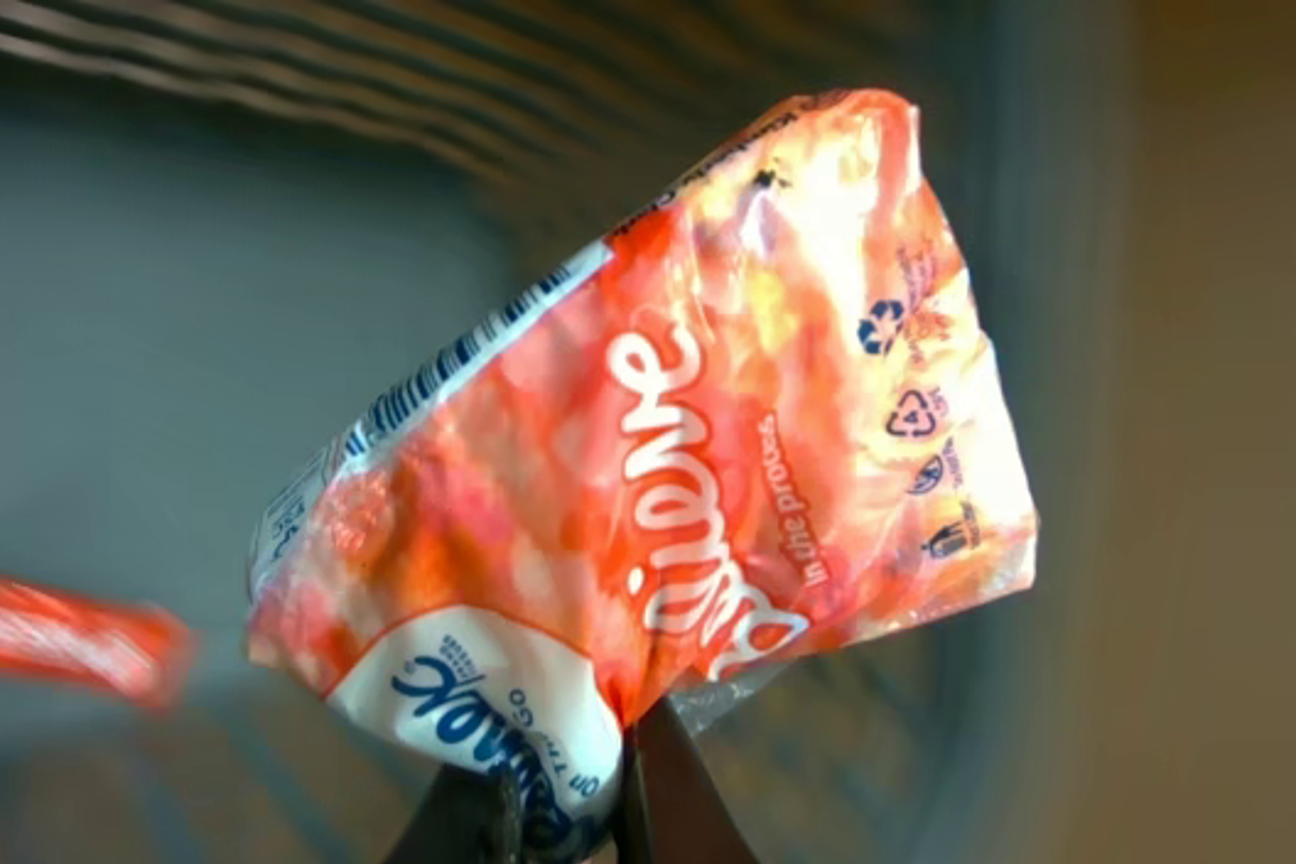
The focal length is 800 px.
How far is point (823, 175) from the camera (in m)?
0.079
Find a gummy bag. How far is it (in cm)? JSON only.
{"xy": [683, 487], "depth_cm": 7.4}
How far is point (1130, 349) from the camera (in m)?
0.463
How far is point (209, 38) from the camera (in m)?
0.255
